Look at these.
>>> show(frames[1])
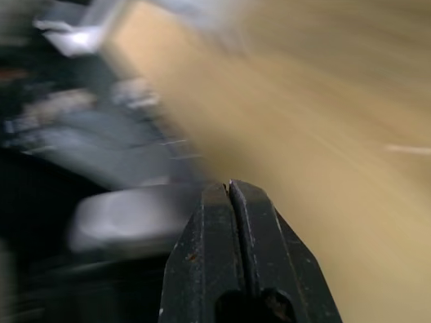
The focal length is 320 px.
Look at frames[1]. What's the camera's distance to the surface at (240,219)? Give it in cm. 7.4
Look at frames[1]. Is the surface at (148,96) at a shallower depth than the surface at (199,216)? no
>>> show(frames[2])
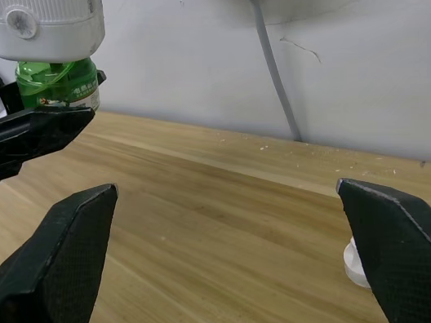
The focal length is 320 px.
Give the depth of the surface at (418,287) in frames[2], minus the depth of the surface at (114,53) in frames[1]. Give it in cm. -49.3
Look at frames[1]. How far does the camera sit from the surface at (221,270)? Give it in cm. 6.1
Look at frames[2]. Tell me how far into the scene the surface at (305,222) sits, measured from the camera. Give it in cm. 26.8
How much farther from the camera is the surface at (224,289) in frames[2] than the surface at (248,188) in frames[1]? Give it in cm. 17.1
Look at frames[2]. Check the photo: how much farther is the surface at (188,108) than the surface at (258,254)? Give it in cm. 15.4
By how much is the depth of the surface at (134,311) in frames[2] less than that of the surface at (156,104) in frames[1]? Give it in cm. 15.2
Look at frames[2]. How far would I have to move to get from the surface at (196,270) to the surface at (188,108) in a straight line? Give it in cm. 21.7
